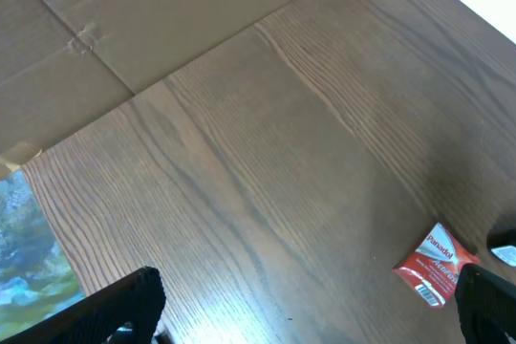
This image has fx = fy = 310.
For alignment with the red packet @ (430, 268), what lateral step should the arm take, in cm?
Roughly 16.4 cm right for the red packet @ (430, 268).
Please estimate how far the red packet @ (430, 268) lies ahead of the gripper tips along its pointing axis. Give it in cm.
Around 23.0 cm forward.
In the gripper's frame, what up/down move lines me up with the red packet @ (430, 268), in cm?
The up/down offset of the red packet @ (430, 268) from the tool axis, in gripper coordinates, is 21.2 cm down.
